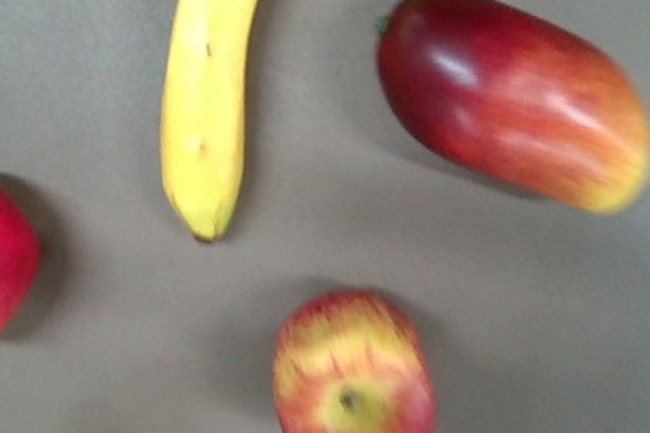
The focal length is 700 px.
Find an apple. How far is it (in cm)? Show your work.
Location: (355, 398)
Edges: (276, 405), (427, 365)
Size in pixels = √((427 - 276)² + (405 - 365)²) = 156 px
Physical size ≈ 6.1 cm
Distance = focal length × physical size / size in pixels = 700 × 6.1 / 156 = 27.4 cm
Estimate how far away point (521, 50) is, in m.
0.253
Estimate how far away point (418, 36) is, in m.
0.259
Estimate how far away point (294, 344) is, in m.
0.277
